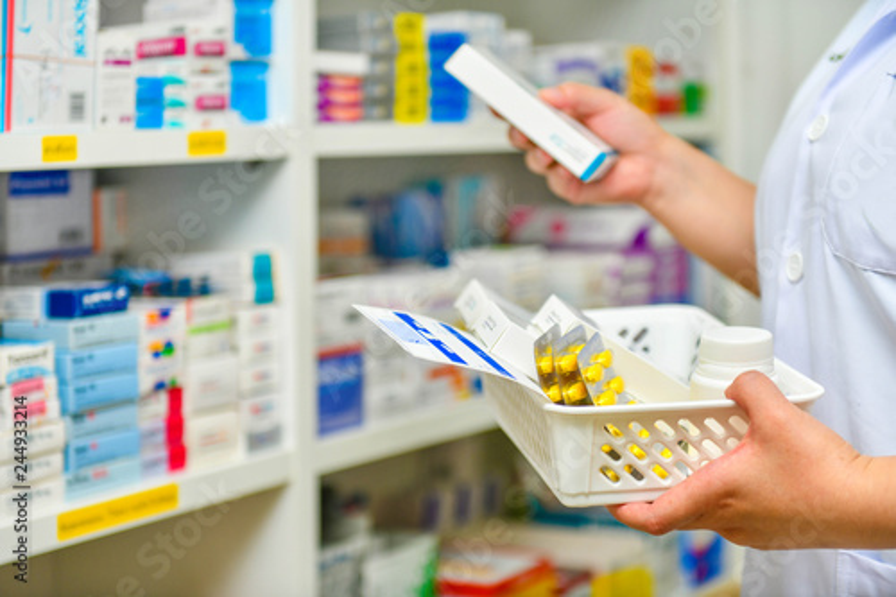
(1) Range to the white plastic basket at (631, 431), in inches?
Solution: about 46.9 in
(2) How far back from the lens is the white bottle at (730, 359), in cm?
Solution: about 121.7 cm
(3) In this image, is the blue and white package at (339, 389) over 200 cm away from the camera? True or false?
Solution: false
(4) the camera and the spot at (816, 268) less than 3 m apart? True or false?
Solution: true
